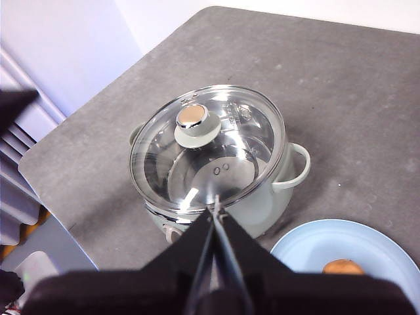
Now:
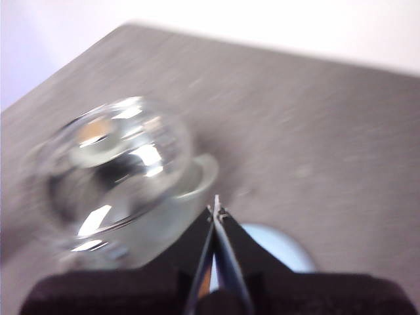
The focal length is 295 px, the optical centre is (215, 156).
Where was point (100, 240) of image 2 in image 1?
hidden
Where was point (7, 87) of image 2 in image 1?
[95, 72]
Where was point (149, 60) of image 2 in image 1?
[231, 43]
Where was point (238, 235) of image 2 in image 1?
on the gripper
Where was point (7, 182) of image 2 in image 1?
[103, 159]
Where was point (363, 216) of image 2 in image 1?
out of view
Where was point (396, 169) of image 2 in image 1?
out of view
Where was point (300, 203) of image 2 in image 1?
[404, 199]
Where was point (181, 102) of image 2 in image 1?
[265, 86]
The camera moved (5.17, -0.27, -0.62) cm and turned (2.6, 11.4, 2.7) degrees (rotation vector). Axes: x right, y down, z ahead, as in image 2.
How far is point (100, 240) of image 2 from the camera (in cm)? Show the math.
Match in image 1: hidden, so can't triangulate
Depth: about 36.3 cm
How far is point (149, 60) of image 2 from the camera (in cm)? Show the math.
Match in image 1: (231, 43)
Lens distortion: small
Without the rotation = (231, 43) rotated by (-2.6, -11.4, -2.7) degrees = (167, 58)
Parallax in x = 167 - 149 = 18 px
Pixels from centre = 167 - 215 = -48 px
Depth = (focal length * move right - pixels from centre * move ahead) / parallax = (295 * 5.17 - (-48) * (-0.62)) / 18 = (1525.15 - 29.76) / 18 = 1495.39 / 18 = 83.1 cm
